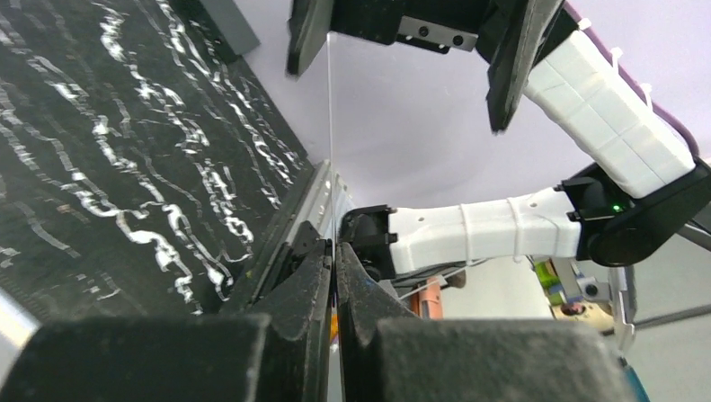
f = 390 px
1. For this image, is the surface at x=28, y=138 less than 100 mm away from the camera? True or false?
false
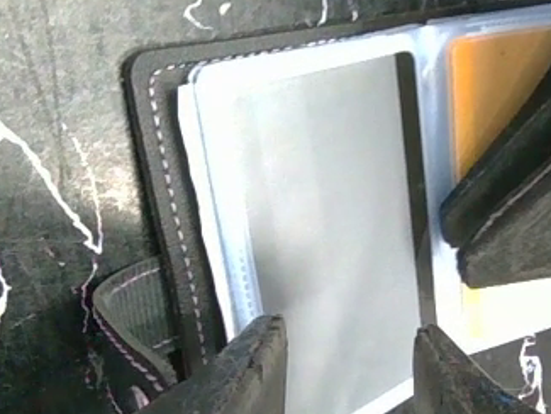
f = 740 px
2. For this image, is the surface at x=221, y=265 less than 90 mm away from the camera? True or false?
false
